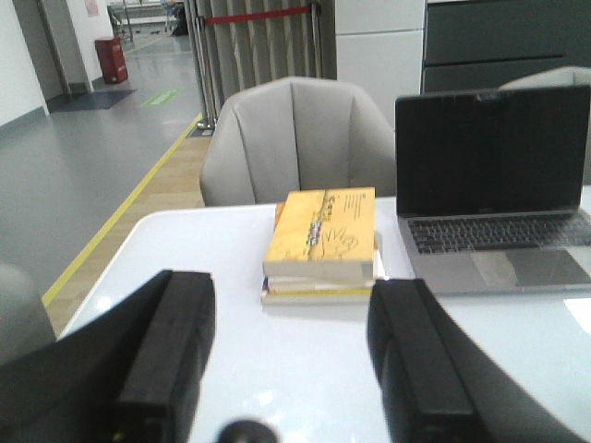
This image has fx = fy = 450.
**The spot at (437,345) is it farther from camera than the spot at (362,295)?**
No.

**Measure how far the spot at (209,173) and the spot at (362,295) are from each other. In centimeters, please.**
54.1 cm.

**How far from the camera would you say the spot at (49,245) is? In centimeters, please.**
228.6 cm.

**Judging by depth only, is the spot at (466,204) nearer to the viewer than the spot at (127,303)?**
No.

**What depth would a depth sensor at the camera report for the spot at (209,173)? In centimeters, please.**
101.9 cm.

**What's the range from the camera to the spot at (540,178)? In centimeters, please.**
75.0 cm.

